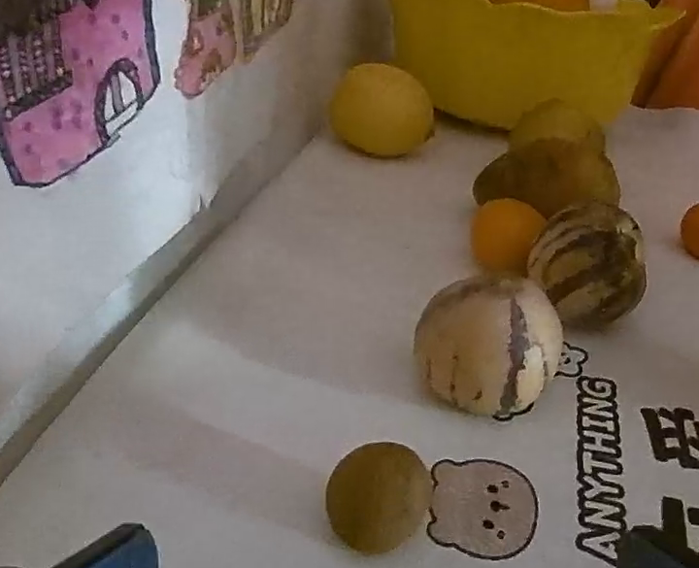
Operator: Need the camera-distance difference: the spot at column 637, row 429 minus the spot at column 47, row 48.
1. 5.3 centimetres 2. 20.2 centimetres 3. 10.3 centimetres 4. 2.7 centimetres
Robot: 1.
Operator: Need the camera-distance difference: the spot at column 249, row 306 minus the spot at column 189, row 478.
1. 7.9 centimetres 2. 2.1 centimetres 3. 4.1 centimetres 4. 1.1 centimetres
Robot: 1.
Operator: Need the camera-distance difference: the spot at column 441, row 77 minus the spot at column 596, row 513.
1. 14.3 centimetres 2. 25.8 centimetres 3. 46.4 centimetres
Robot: 2.
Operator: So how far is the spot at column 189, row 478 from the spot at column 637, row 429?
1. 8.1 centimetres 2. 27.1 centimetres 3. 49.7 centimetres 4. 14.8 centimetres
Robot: 4.
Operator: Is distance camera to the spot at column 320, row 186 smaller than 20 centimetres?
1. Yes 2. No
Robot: 2.
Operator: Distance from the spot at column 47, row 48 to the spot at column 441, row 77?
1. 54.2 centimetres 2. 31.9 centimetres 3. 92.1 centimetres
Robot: 2.
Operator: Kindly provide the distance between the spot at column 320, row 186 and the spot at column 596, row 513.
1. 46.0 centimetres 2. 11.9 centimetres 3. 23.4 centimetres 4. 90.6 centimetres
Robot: 3.
